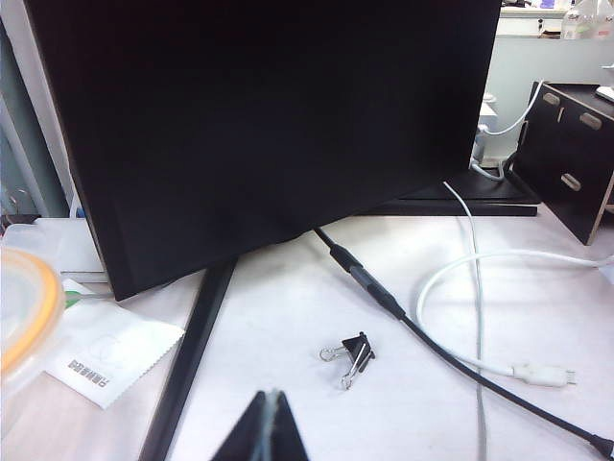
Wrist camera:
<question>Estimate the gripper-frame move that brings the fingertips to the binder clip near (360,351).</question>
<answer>Right: 0.038 metres / down: 0.135 metres / forward: 0.155 metres.</answer>
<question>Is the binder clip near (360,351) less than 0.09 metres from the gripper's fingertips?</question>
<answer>No.</answer>
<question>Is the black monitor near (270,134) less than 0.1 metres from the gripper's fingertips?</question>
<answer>No.</answer>
